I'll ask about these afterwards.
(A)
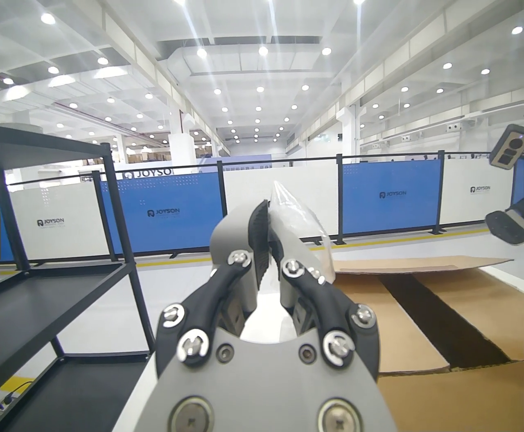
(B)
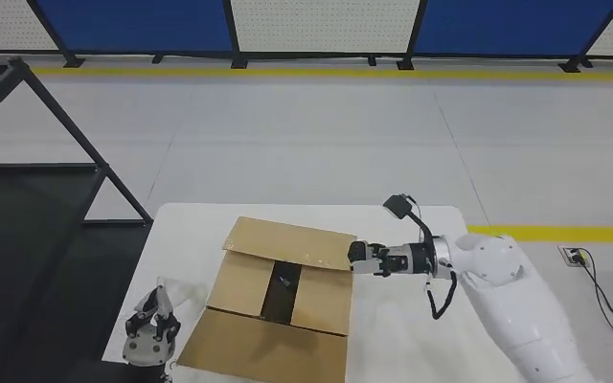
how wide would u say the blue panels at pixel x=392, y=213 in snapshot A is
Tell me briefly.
I'd put it at 0.91 m.
